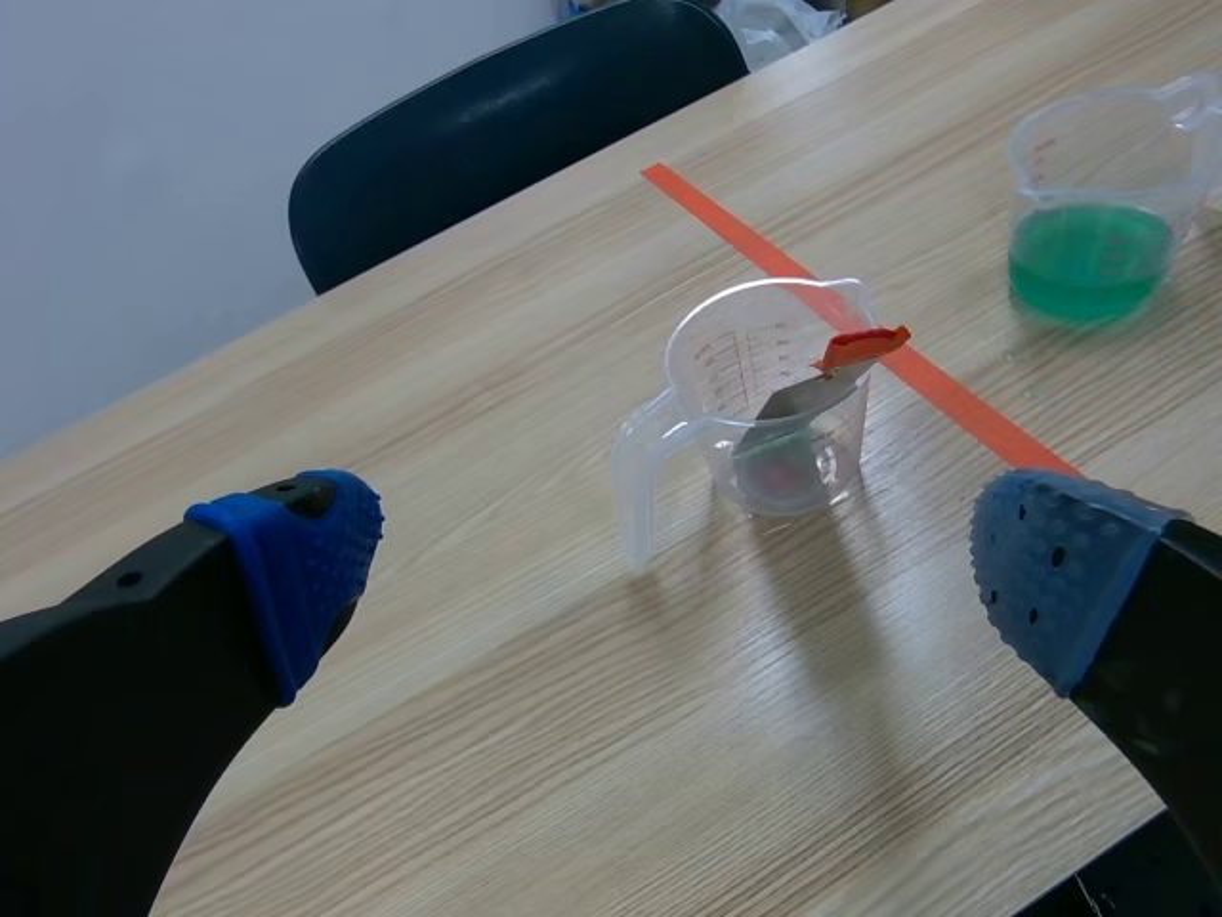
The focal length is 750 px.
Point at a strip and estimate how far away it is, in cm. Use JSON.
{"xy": [999, 434], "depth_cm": 37.0}
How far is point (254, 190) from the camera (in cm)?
92.5
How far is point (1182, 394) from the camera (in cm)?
35.7
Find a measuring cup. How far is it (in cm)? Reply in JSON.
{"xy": [753, 339], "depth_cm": 37.2}
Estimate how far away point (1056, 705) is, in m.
0.290
